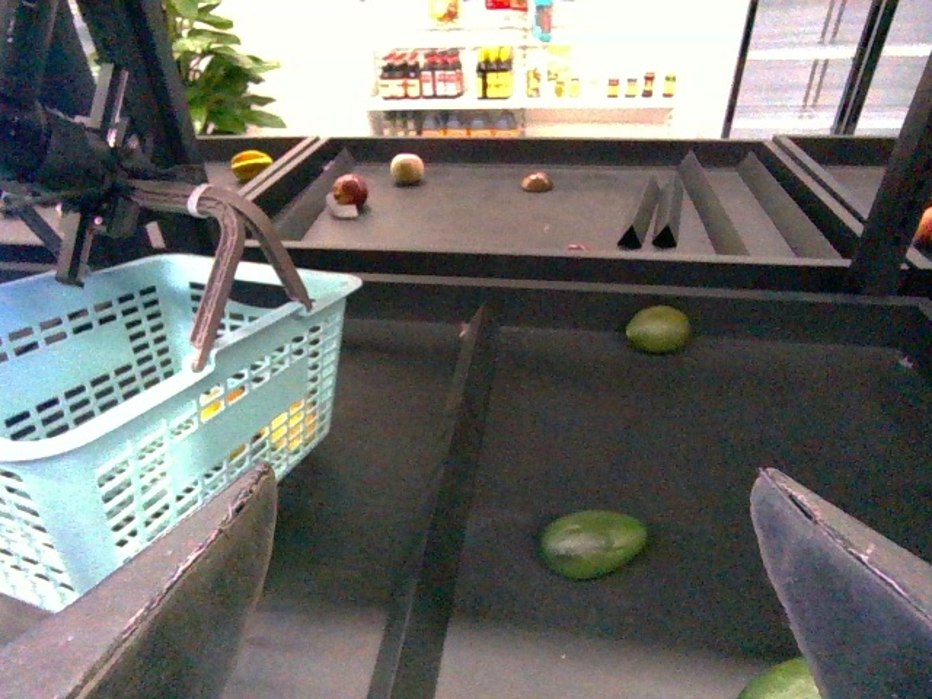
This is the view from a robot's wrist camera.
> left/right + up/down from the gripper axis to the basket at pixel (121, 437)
Shift 22.6cm left and 15.6cm down.
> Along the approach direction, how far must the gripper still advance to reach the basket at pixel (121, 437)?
That'd be 21.1cm.
